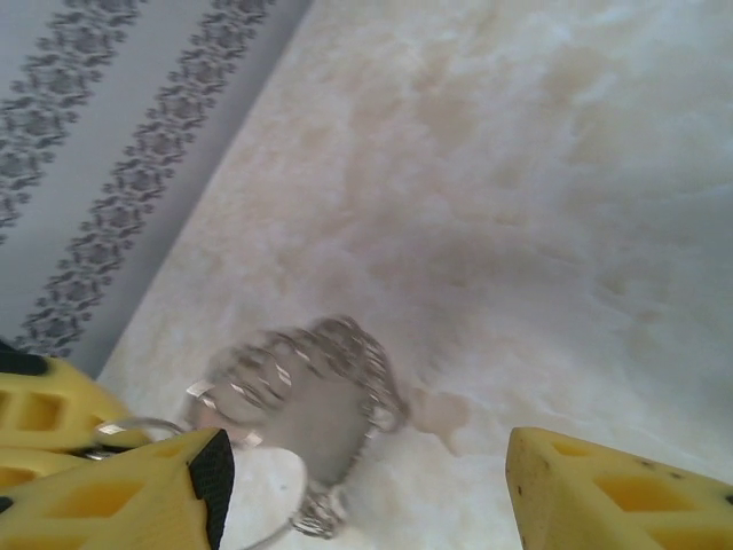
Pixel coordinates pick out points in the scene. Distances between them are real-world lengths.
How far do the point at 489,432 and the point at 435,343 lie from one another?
61 mm

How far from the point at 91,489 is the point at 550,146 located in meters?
0.270

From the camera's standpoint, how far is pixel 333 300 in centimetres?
34.2

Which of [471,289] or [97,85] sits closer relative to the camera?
[471,289]

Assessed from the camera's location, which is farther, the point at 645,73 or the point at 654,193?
the point at 645,73

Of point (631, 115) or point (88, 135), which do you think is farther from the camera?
point (88, 135)

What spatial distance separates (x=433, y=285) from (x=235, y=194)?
35.9 centimetres

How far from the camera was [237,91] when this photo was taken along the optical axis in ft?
2.211

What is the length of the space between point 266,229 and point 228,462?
38.8 centimetres

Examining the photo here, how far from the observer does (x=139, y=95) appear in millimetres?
604

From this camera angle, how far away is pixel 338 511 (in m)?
0.261

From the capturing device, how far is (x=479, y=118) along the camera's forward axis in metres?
0.314

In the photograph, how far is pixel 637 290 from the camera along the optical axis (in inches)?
7.86

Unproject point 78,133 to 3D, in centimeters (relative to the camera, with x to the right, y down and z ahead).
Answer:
(-37.3, -18.9, 57.7)

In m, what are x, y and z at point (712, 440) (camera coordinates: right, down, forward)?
(0.126, 0.059, 0.162)

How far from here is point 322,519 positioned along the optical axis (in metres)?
0.267

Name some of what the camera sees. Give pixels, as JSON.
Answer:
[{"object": "keyring", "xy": [307, 410]}]

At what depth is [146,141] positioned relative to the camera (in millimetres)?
624
